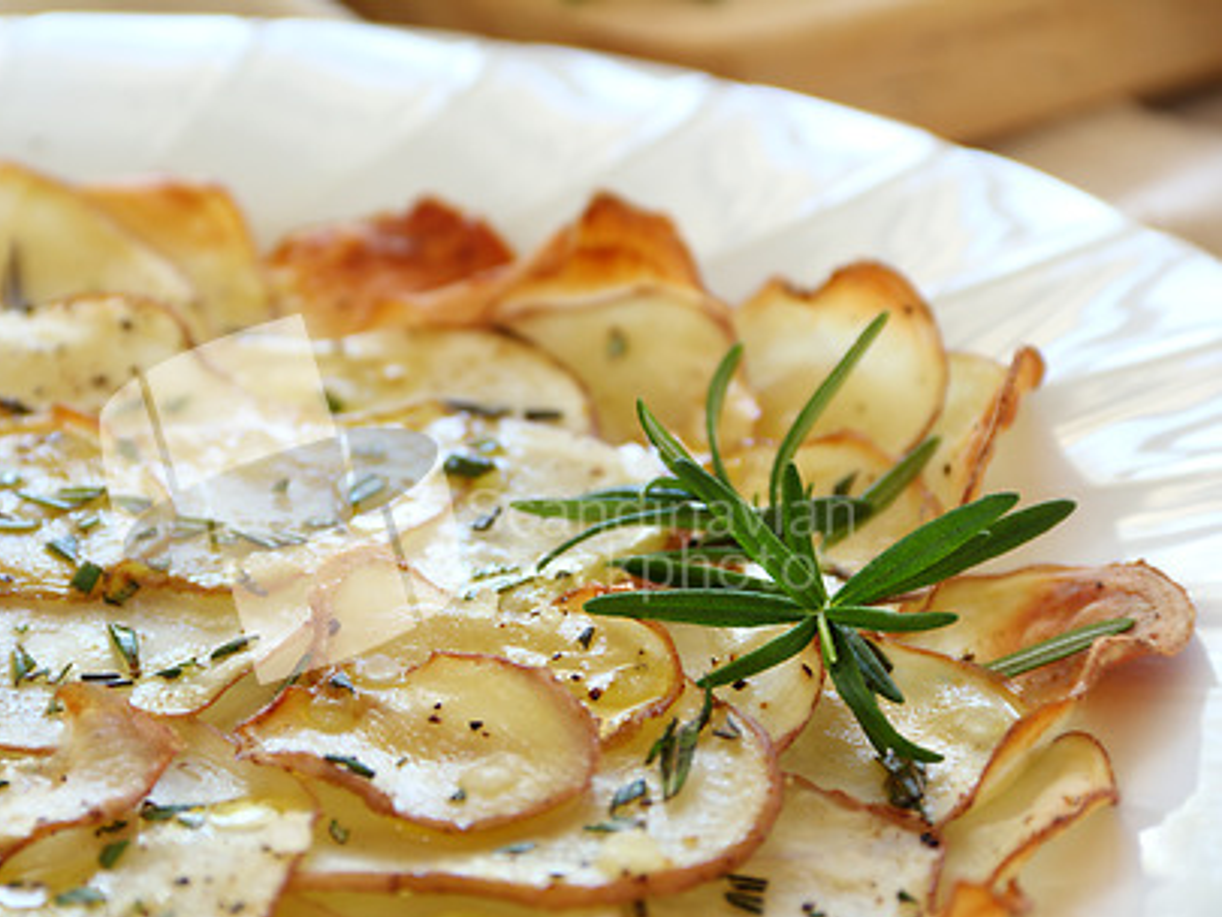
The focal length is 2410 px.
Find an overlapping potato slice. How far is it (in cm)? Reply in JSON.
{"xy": [79, 891], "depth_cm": 21.9}
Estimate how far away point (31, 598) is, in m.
0.253
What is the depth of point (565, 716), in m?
0.232
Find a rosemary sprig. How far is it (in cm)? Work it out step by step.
Position in the image: (795, 556)
Opposite edges: (517, 508), (1060, 520)
Size in the image = sqrt((1060 - 517)**2 + (520 - 508)**2) = 543 px
Physical size ~ 5.5 cm
Depth = focal length * physical size / size in the image = 2410 * 5.5 / 543 = 24.4 cm
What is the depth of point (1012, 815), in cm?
23.1
